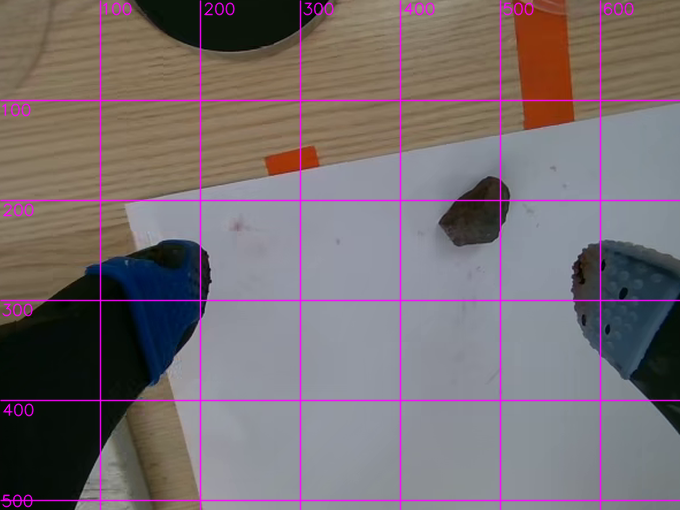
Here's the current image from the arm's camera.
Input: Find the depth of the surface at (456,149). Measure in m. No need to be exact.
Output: 0.18
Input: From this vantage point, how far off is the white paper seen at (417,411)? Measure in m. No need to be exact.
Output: 0.20
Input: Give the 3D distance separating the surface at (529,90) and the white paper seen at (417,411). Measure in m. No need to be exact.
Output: 0.14
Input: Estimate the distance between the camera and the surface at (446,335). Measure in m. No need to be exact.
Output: 0.19
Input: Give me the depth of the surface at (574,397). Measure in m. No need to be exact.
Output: 0.20
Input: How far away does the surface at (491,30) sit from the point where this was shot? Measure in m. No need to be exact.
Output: 0.17
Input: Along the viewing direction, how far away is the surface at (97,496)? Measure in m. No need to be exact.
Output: 0.19
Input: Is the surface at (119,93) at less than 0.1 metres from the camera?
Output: no
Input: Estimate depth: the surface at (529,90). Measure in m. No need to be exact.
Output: 0.17
